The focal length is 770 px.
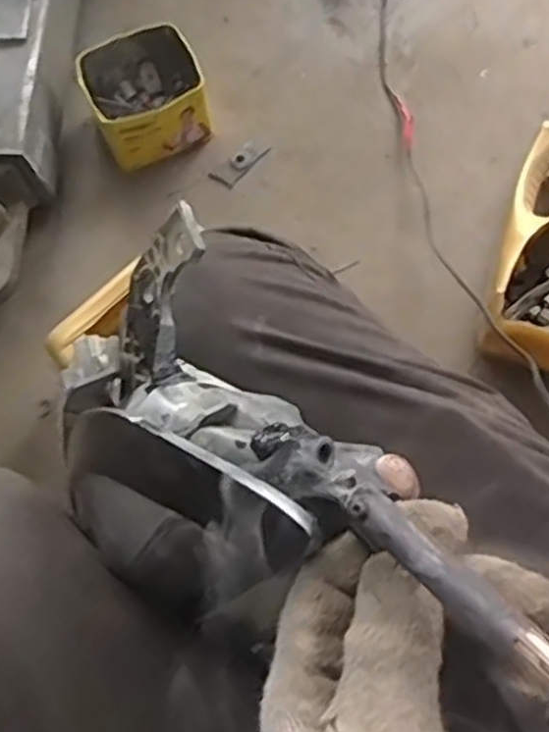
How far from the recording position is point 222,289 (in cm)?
42.0

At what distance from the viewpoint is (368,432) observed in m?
0.388

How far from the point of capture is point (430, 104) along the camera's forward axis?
37.63 inches

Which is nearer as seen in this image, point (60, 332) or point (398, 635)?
point (398, 635)

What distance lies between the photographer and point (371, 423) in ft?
1.279

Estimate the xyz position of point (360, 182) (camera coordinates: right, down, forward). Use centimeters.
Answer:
(10.6, -22.6, 91.4)

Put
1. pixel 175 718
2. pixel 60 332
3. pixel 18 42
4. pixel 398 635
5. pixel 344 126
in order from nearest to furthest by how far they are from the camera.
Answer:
pixel 398 635 < pixel 175 718 < pixel 60 332 < pixel 18 42 < pixel 344 126

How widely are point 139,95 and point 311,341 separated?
0.661 metres

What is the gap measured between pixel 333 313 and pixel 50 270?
0.570 m

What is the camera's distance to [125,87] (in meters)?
0.948

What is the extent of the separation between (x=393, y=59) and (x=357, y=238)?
27.2 cm

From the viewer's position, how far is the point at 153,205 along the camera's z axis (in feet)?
3.115

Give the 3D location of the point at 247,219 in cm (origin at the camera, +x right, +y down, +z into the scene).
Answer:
(-3.1, -17.6, 90.3)

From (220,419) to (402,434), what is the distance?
0.142m

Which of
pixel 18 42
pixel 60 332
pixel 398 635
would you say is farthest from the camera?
pixel 18 42

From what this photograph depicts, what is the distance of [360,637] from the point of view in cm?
22.9

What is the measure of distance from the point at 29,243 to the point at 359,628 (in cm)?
78.1

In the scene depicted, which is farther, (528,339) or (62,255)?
(62,255)

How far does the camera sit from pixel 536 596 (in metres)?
0.218

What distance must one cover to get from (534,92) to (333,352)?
2.419ft

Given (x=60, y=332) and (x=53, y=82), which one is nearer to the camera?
(x=60, y=332)

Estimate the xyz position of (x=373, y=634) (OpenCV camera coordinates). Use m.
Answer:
(0.029, 0.077, 0.226)

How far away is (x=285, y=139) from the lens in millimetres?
933
